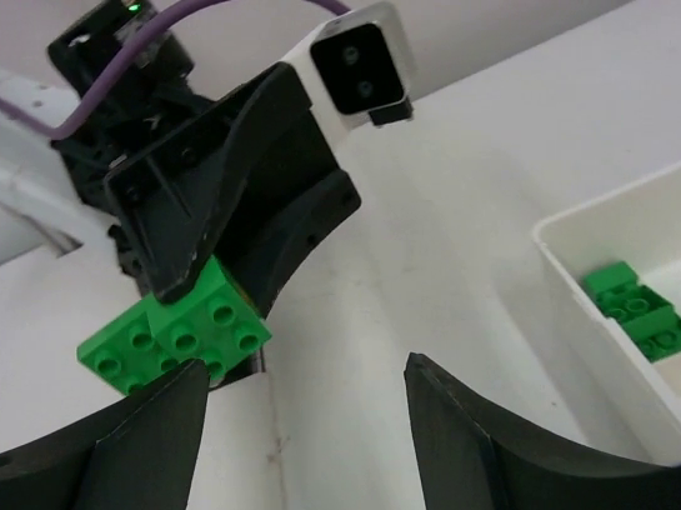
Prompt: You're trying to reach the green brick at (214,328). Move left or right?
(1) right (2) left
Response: 2

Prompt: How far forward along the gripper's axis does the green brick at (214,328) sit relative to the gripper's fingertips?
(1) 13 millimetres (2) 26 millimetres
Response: 2

